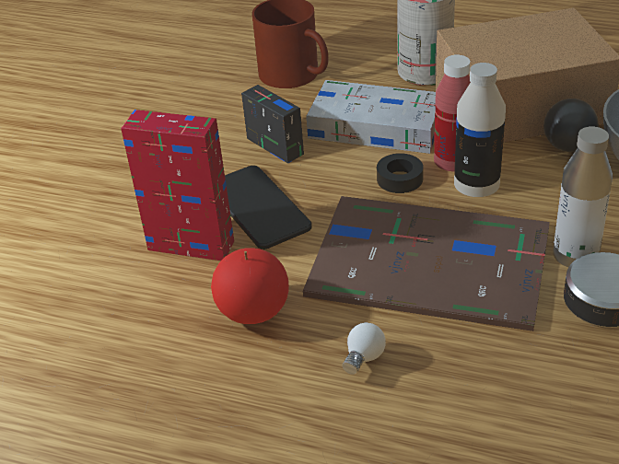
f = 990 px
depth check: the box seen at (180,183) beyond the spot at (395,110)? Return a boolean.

False

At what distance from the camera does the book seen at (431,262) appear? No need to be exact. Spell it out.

One hundred nine centimetres

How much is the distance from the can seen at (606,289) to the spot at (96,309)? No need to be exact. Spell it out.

Fifty-four centimetres

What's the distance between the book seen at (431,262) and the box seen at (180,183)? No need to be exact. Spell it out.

Twenty-nine centimetres

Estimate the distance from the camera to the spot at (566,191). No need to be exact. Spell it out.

One hundred three centimetres

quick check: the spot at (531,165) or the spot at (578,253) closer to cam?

The spot at (578,253)

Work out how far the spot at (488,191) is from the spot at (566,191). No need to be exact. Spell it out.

Sixteen centimetres

